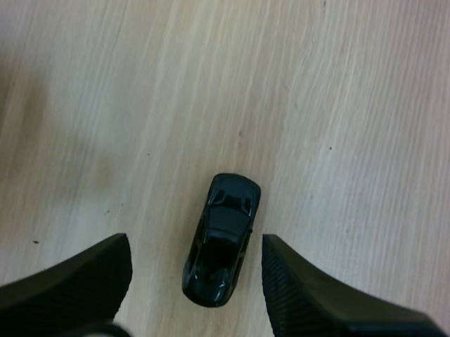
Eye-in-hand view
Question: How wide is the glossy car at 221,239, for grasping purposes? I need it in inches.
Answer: 1.0

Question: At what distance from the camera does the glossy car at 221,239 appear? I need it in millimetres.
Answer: 132

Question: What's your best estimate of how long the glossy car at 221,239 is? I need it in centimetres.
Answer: 6.7

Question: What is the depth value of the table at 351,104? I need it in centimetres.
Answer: 15.6

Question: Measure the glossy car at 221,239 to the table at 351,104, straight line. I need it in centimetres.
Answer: 10.6

